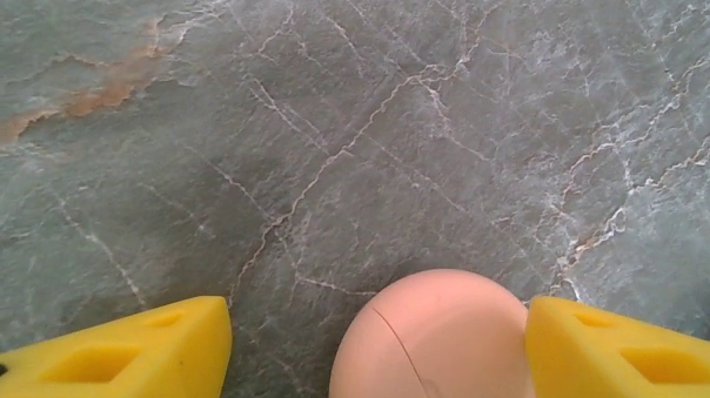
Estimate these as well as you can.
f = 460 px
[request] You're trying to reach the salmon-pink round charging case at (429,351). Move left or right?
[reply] Right
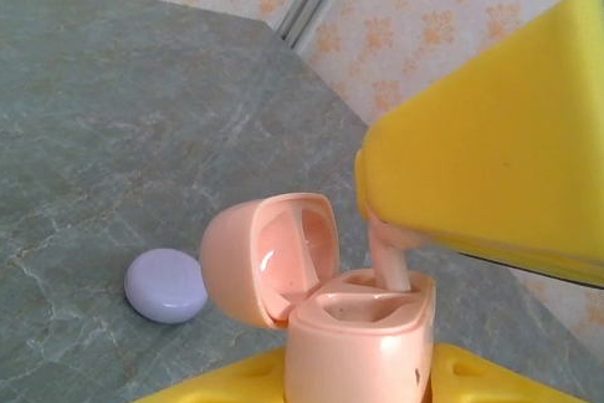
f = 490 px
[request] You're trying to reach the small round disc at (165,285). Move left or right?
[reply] Left
